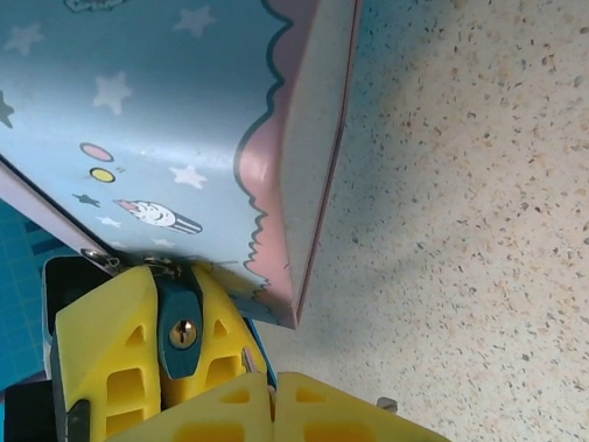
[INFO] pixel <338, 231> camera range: 13 in
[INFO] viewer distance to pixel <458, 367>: 10 in
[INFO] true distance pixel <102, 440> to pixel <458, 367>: 8 in
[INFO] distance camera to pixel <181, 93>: 3 in
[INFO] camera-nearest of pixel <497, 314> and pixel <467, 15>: Pixel <467, 15>
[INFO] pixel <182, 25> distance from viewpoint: 3 in
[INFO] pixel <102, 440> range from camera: 5 in
